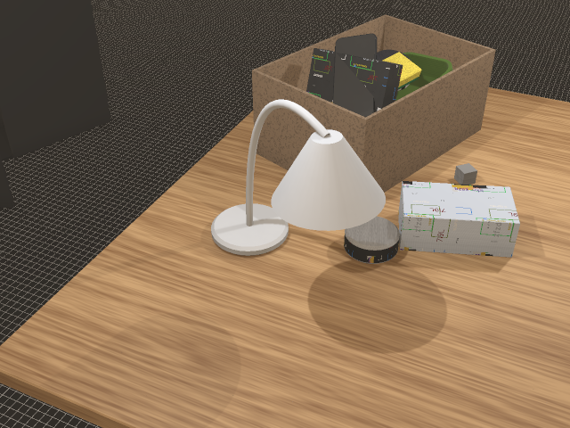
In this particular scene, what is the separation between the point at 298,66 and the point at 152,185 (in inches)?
53.37

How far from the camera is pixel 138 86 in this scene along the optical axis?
126.47 inches

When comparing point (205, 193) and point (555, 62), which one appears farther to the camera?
point (555, 62)

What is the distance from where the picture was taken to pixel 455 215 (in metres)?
1.049

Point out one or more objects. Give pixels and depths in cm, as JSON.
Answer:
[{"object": "block", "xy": [465, 174], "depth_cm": 121.6}, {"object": "box", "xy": [458, 218], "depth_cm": 104.2}]

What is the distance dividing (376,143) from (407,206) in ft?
0.412

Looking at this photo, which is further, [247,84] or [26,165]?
[247,84]

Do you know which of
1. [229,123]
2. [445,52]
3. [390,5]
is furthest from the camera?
[390,5]

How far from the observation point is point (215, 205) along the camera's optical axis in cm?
118.6

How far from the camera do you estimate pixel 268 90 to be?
1.215m

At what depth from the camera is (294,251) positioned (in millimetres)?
1087

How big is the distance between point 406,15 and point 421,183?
3.042m

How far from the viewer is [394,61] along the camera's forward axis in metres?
1.292

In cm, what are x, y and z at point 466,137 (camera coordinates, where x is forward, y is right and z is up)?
(136.1, 35.6, 15.0)

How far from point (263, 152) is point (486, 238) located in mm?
455

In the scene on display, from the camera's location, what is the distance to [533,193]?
3.972 feet

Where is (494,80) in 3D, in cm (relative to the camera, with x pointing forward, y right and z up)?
(324.5, 98.3, 62.4)

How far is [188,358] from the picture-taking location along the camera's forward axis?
2.979 feet
